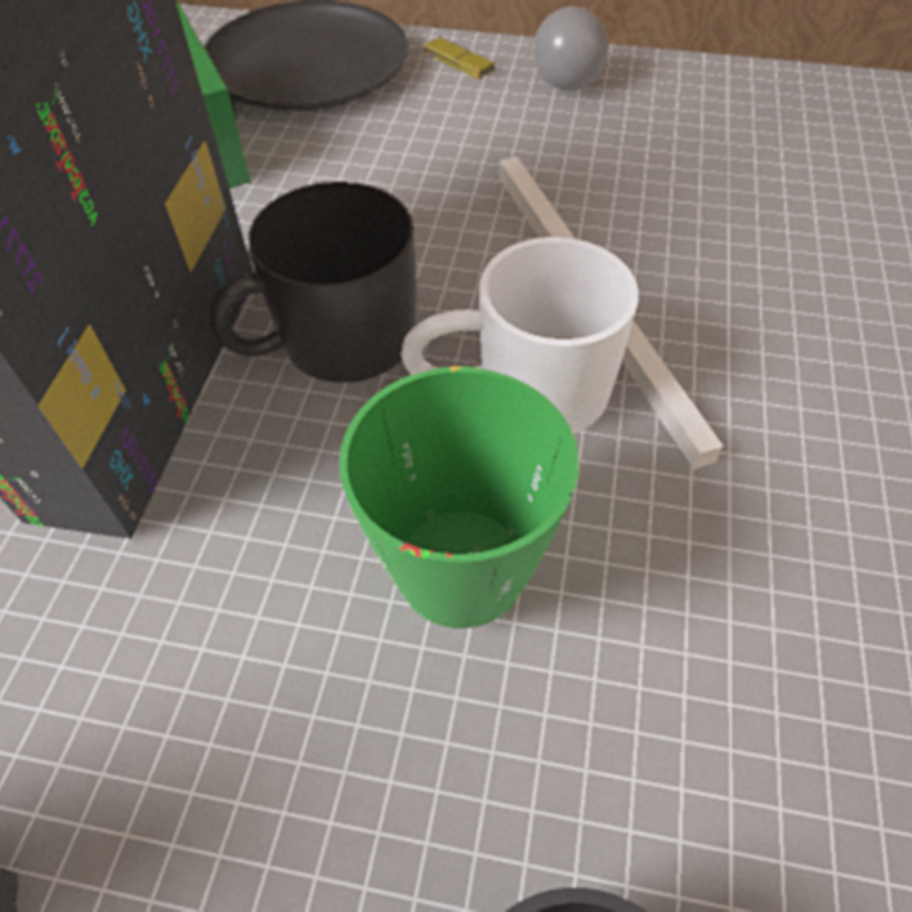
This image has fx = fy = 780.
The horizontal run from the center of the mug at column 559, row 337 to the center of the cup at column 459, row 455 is 12.2 cm.
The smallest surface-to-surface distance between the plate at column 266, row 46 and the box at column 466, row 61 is 1.6 cm.
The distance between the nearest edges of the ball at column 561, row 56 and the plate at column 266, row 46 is 9.9 cm.
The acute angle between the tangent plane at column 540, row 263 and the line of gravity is 1 deg.
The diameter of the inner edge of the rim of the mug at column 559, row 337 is 6.8 cm.
